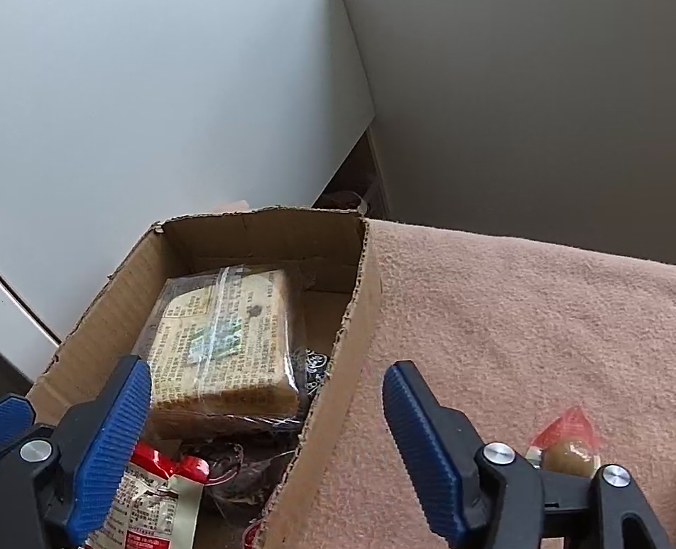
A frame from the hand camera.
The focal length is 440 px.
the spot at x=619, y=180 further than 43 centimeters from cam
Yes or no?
Yes
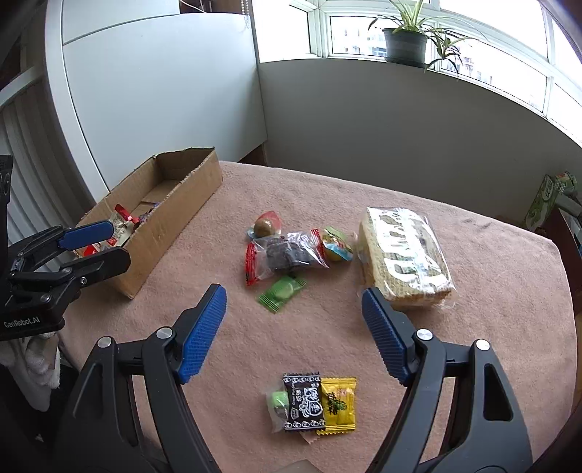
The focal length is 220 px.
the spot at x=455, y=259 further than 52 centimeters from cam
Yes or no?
No
